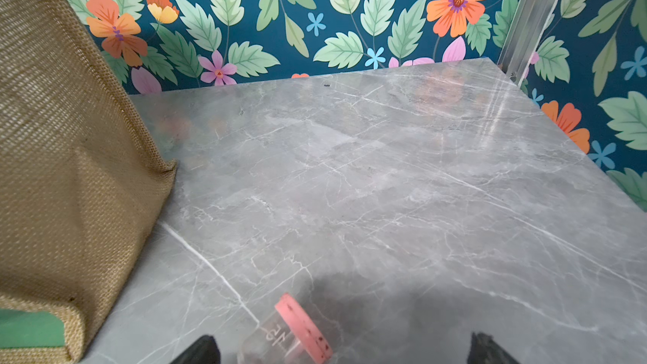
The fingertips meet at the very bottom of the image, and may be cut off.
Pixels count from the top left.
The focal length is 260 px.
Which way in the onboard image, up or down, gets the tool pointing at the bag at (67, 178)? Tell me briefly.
Shift up.

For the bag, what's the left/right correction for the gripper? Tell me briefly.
16.3 centimeters to the left, approximately.

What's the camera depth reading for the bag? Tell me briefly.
The camera is 15.2 centimeters from the bag.

